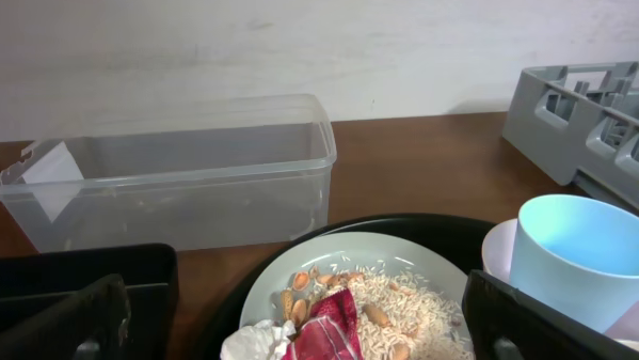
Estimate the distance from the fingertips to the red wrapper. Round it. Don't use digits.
fourteen centimetres
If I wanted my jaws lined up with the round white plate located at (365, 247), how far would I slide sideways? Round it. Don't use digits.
right six centimetres
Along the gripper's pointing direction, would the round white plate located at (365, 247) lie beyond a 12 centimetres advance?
yes
